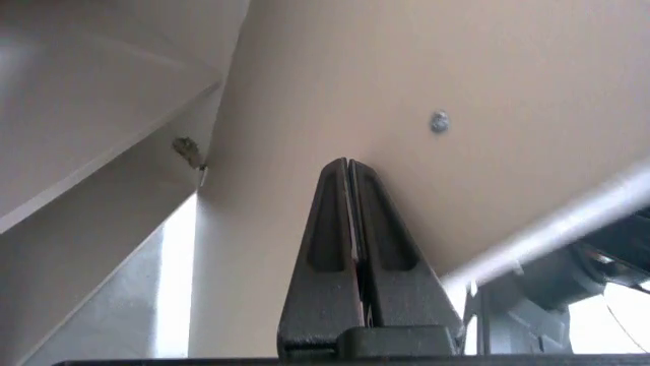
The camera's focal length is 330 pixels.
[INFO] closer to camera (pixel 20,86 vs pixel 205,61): Pixel 20,86
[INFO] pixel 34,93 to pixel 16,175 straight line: 9.4 cm
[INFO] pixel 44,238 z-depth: 44.5 cm
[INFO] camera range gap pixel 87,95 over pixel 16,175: 8.0 cm
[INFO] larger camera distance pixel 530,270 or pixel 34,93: Pixel 530,270
